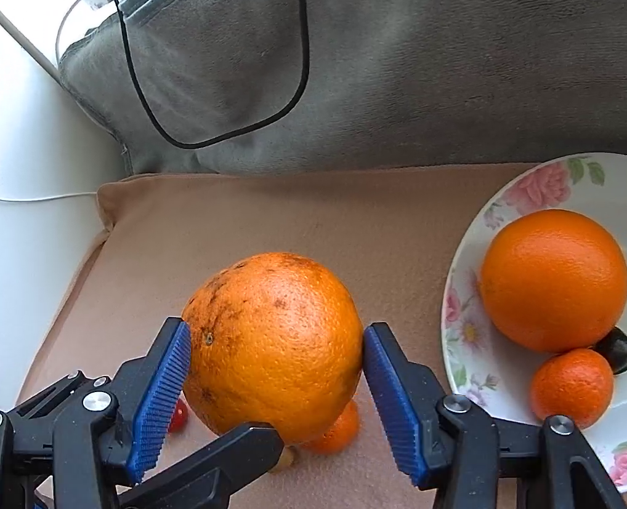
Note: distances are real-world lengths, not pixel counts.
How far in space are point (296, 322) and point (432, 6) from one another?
145 mm

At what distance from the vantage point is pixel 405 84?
0.179m

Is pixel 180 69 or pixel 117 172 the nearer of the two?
pixel 180 69

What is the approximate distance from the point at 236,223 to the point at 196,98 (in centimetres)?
11.5

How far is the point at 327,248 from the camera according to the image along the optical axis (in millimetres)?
270

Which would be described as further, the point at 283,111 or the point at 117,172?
the point at 117,172

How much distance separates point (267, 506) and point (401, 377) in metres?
0.160

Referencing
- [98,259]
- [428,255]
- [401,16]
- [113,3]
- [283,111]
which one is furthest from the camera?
[98,259]

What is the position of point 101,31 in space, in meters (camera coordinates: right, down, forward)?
(-0.192, -0.207, 0.267)

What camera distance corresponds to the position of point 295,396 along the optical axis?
10.3 centimetres

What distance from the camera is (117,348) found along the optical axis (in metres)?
0.318

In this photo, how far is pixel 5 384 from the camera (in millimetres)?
329

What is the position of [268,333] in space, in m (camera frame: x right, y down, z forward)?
(-0.013, 0.023, 0.107)

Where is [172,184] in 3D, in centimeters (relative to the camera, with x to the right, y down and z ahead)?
(-15.5, -7.6, 39.3)

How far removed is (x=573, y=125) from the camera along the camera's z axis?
6.57 inches

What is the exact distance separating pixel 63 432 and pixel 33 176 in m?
0.413

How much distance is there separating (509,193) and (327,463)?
0.182m

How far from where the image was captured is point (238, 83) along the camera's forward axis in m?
0.238

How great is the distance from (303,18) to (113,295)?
1.091 ft

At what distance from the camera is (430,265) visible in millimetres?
226

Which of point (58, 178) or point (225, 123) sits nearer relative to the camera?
point (225, 123)

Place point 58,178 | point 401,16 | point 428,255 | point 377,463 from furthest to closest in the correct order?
1. point 58,178
2. point 428,255
3. point 377,463
4. point 401,16

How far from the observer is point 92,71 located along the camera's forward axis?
0.298m
